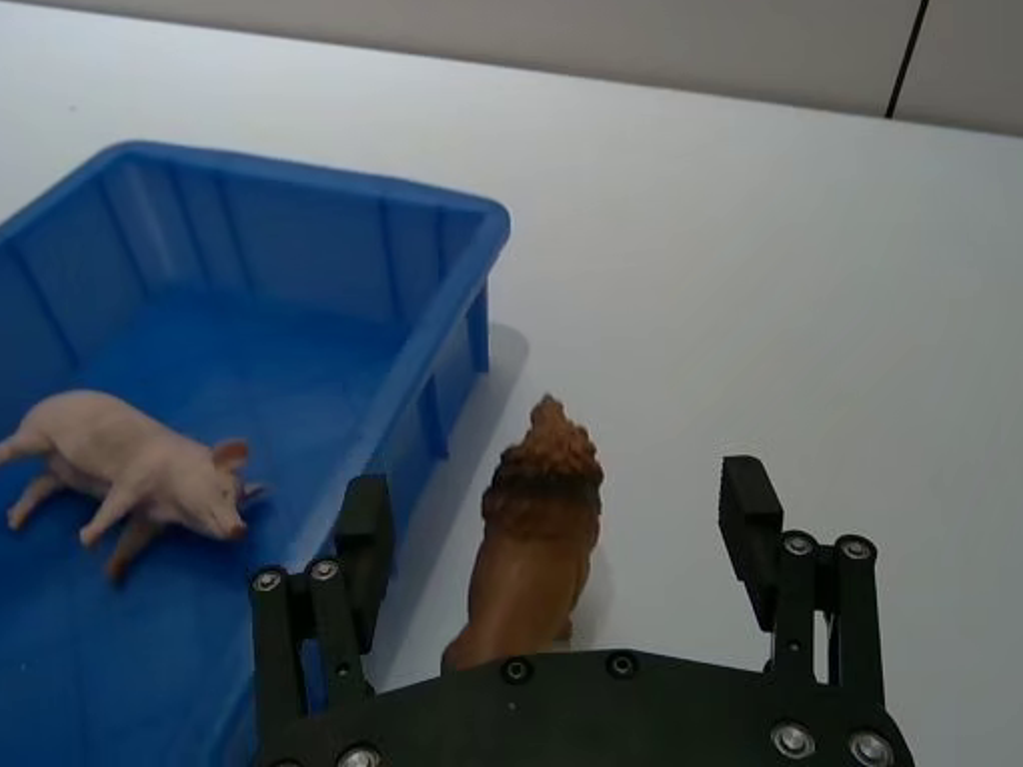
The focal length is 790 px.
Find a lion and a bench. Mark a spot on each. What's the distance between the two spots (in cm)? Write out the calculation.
Lion: at (531, 575), depth: about 20.7 cm
Bench: at (857, 327), depth: about 35.7 cm
Gap in the image plane: about 15.9 cm
Depth gap = 35.7 - 20.7 = 15.0 cm
Distance = sqrt(gap in the image plane^2 + depth gap^2) = sqrt(15.9^2 + 15.0^2) = 21.9 cm
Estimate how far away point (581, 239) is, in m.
0.405
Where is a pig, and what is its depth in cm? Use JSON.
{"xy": [119, 463], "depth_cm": 25.3}
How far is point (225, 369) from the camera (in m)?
0.328
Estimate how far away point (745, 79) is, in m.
0.515
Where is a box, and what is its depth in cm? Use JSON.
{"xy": [299, 175], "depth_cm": 31.5}
